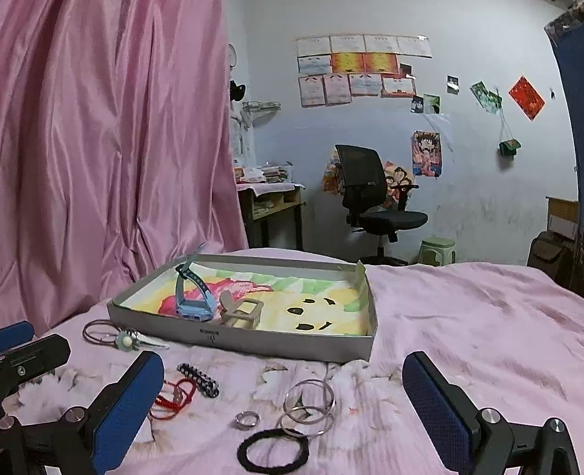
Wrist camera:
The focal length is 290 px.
Out of the grey tray at (279, 347) and the surface at (182, 444), which one is the farther away?

the grey tray at (279, 347)

Estimate the distance between the camera and the blue watch at (193, 305).

364 mm

What is the distance between the camera and the surface at (190, 364)?

256 mm

The grey tray at (279, 347) to the green stool at (438, 250), how far?

1930 mm

how far the surface at (129, 403) from the blue watch at (193, 305)

311 mm

Work out which of the tan watch at (242, 315) and the green stool at (438, 250) is closer to the camera.

the tan watch

How far off is the surface at (147, 112) from whoever took this picture?

944 mm

